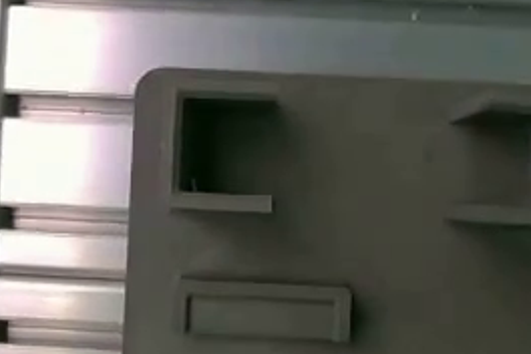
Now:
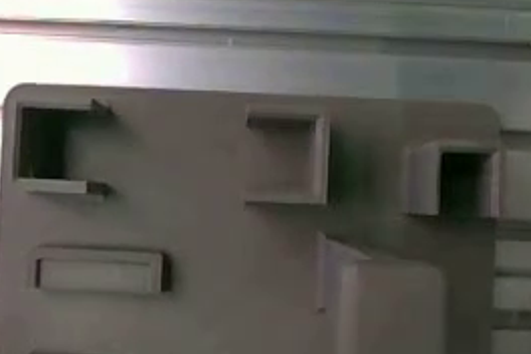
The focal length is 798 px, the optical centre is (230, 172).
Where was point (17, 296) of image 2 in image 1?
[157, 343]
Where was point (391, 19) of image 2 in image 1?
out of view
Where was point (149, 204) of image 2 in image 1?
[326, 223]
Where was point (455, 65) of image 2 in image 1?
out of view
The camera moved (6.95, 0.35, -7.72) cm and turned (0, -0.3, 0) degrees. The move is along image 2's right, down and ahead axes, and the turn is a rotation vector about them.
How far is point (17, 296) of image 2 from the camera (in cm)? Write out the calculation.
Same point in image 1: (157, 343)
Lens distortion: small
Corrected for the turn = (157, 343) rotated by (0, 0.3, 0) degrees = (161, 343)
Disparity in x = 161 - 17 = 144 px
Pixels from centre = 161 - 230 = -69 px
Depth = (focal length * move right - pixels from centre * move ahead) / disparity = (798 * 6.95 - (-69) * (-7.72)) / 144 = (5546.1 - 532.68) / 144 = 5013.42 / 144 = 34.8 cm
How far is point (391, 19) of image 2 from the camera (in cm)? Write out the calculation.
Same point in image 1: out of view, so can't triangulate
Estimated depth: about 35.7 cm
